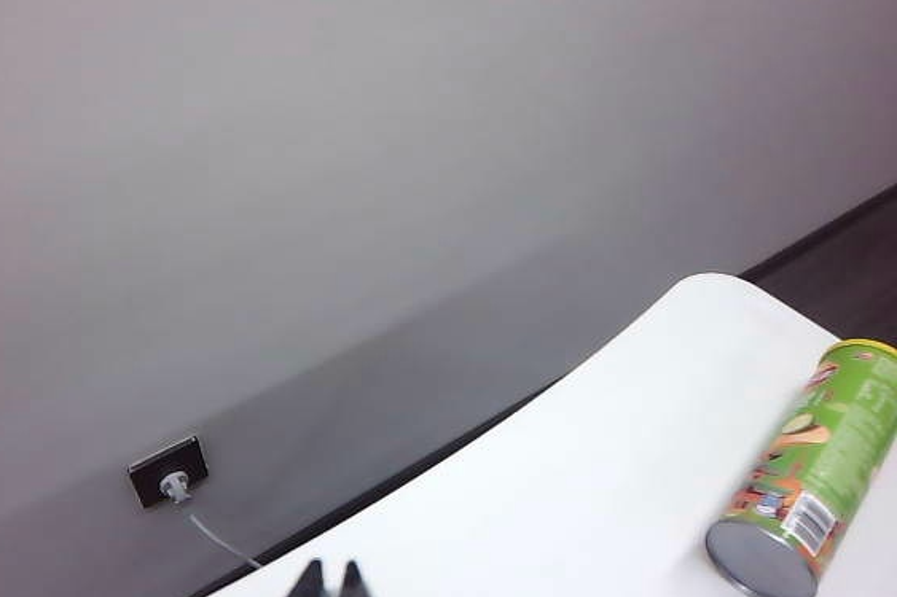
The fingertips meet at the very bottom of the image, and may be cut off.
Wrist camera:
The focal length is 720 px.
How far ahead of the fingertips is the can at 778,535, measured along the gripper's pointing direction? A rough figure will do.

Roughly 25 cm

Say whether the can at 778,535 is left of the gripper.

No

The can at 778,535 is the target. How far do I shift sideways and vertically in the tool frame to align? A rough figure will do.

23 cm to the right; 25 cm down

